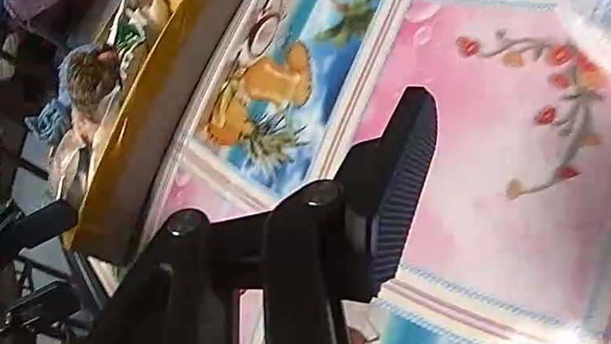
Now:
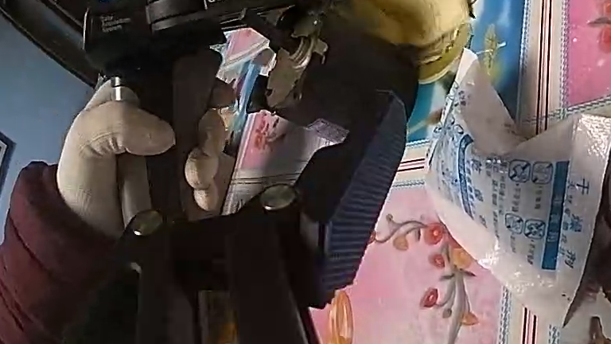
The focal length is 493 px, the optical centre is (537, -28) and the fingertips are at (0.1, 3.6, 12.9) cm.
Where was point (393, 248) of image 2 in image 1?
[502, 64]
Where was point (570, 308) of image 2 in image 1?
out of view
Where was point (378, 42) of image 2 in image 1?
out of view
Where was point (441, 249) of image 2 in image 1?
[566, 71]
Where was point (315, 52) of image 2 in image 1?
out of view
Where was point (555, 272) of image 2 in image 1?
out of view
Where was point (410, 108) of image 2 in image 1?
out of view
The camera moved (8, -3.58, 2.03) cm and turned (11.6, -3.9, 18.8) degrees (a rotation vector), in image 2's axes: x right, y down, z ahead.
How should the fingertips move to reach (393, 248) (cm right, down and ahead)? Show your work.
Same point in image 1: (502, 64)
Lens distortion: too large to triangulate
Depth ~ 17.8 cm
Right of the camera ~ -6.1 cm
Down from the camera ~ 11.6 cm
Offset = (right, down, depth) - fingertips = (-6.1, 11.6, 17.8) - (0.1, 3.6, 12.9) = (-6.2, 8.0, 4.9) cm
Is that point where the fingertips would close? no
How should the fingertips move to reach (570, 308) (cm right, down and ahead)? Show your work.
Same point in image 1: out of view, so can't triangulate
Depth ~ 12.2 cm
Right of the camera ~ 1.0 cm
Down from the camera ~ 10.0 cm
Offset = (right, down, depth) - fingertips = (1.0, 10.0, 12.2) - (0.1, 3.6, 12.9) = (0.9, 6.4, -0.7) cm
Is that point where the fingertips would close? no
